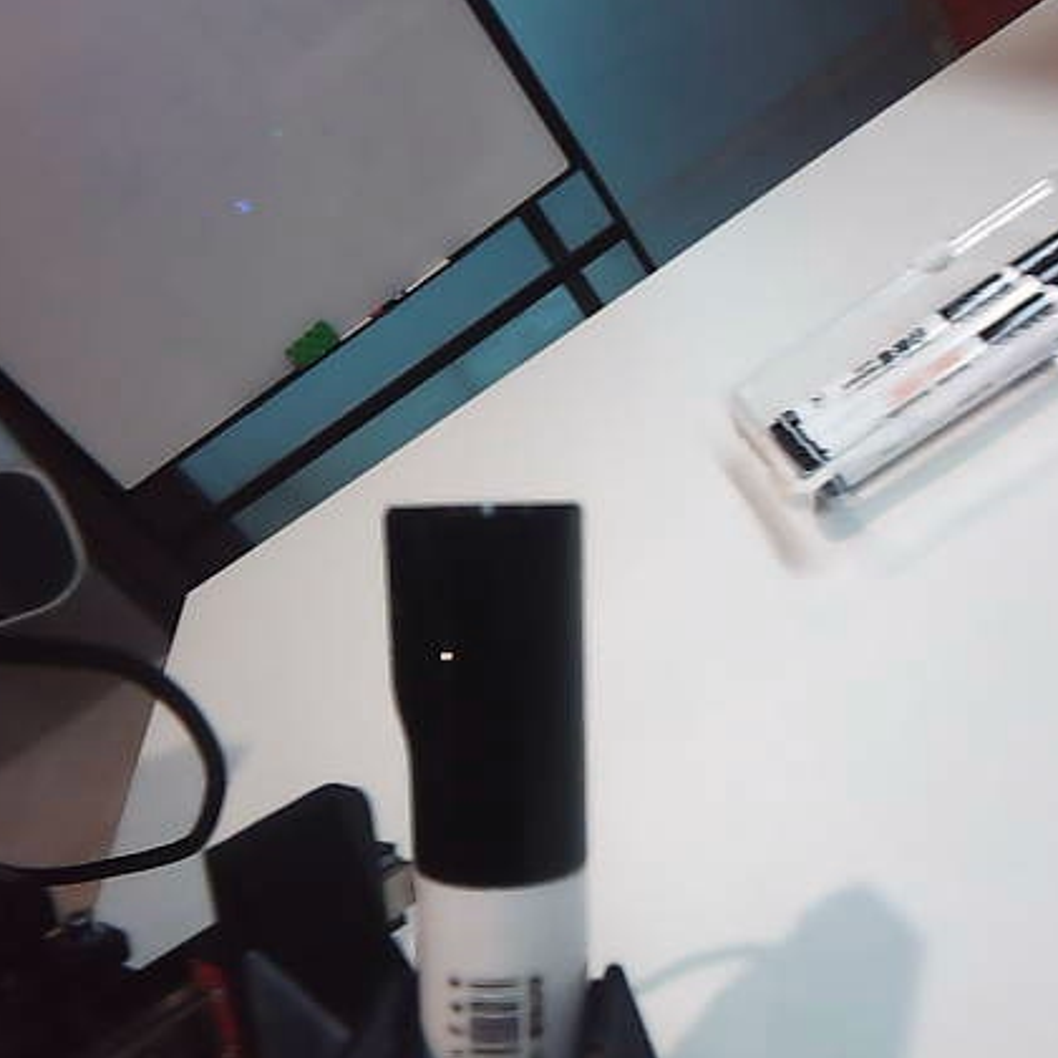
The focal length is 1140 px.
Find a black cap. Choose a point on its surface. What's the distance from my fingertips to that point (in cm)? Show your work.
Where the fingertips would meet: at (512, 1021), depth ~ 9.6 cm
Black cap: at (484, 578), depth ~ 8.8 cm
Forward = object depth - fingertip depth = 8.8 - 9.6 = -0.8 cm
Right of the fingertips ~ -0.1 cm
Down from the fingertips ~ -3.7 cm
Distance = sqrt(forward**2 + right**2 + down**2) = sqrt((-0.8)**2 + (-0.1)**2 + (-3.7)**2) = 3.8 cm
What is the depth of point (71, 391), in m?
2.343
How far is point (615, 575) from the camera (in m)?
0.491
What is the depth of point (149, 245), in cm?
223.5
